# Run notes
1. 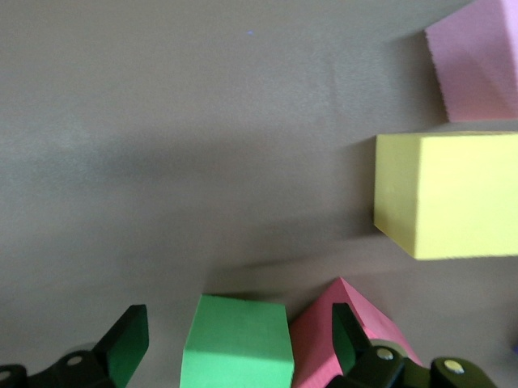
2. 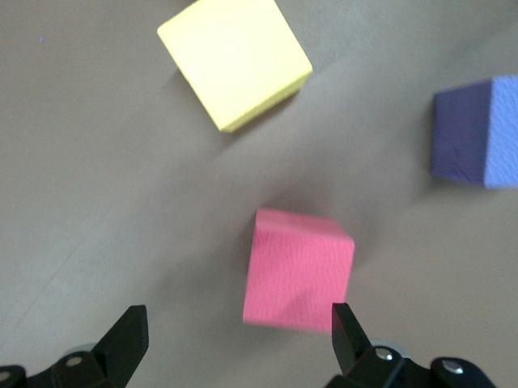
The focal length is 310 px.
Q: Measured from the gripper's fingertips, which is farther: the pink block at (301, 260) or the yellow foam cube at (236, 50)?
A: the yellow foam cube
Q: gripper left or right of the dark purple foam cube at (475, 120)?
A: left
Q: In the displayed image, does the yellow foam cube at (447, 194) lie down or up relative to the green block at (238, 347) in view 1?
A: up
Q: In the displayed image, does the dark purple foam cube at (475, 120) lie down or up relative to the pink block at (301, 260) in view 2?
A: up
